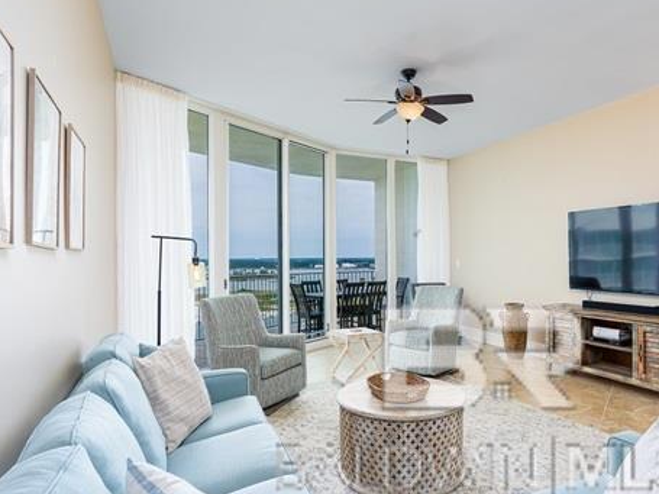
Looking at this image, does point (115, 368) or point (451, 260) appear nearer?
point (115, 368)

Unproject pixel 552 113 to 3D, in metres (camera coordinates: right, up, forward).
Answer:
(2.41, 1.43, 4.59)

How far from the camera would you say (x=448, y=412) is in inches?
85.7

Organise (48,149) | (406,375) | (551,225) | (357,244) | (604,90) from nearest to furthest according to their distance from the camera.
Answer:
1. (48,149)
2. (406,375)
3. (604,90)
4. (551,225)
5. (357,244)

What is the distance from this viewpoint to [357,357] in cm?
526

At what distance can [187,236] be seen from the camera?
4.33 metres

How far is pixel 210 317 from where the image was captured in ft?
12.2

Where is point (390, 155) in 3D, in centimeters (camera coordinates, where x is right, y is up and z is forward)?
(93, 135, 661)

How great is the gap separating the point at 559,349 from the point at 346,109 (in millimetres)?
3313

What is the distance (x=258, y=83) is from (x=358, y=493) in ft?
10.8

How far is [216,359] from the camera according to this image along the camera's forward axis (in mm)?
3610

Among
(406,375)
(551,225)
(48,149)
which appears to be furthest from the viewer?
(551,225)

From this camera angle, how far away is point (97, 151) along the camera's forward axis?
3192 mm

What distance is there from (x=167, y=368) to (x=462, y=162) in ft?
17.7

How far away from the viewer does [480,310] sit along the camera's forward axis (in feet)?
20.2

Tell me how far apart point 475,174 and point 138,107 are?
430 centimetres

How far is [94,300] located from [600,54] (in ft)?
13.0

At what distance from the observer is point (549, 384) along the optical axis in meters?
4.04

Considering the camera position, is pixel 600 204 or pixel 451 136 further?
pixel 451 136

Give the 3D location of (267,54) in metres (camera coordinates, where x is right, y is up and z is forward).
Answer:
(-0.44, 1.42, 3.44)

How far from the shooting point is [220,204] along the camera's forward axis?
4.83 m

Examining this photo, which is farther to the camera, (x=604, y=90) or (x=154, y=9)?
(x=604, y=90)

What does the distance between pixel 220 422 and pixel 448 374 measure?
2810 mm
